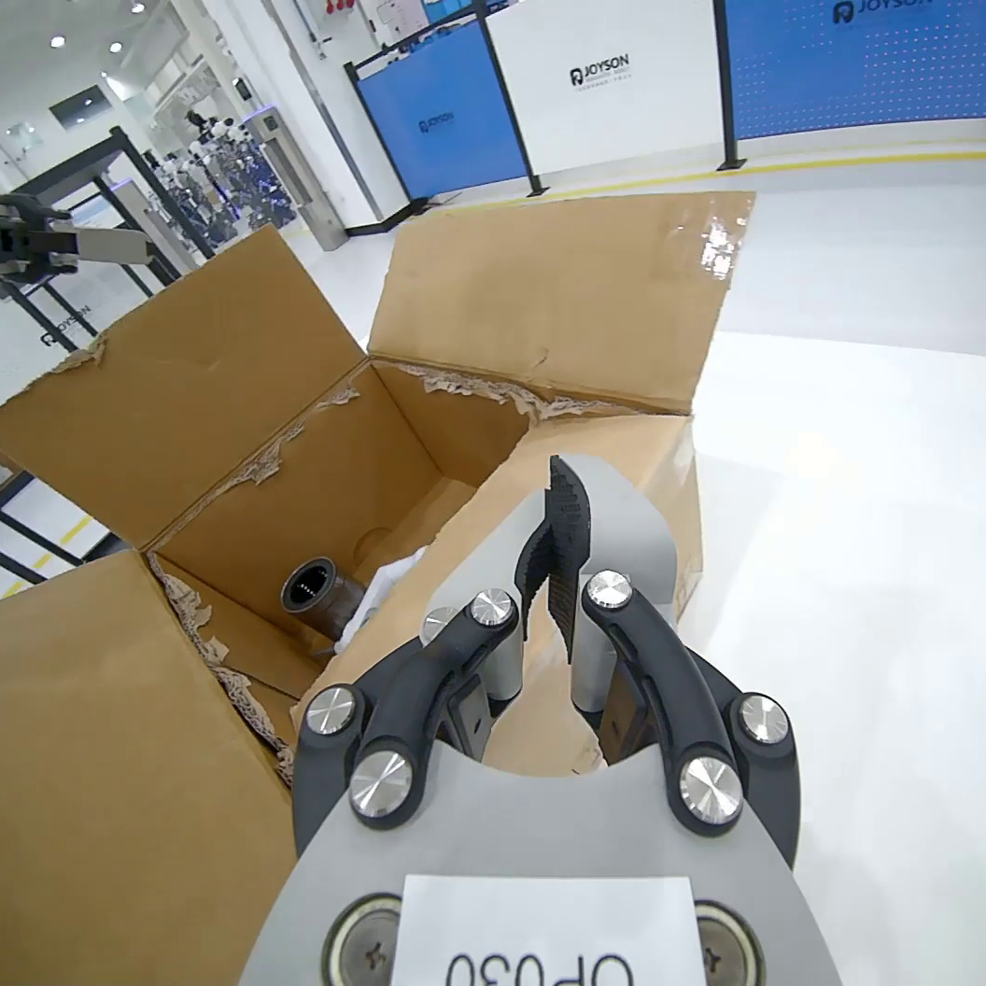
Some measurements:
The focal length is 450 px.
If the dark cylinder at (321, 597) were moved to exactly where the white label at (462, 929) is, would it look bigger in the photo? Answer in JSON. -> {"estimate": "yes"}
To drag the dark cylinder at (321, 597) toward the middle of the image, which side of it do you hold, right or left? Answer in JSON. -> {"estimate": "right"}
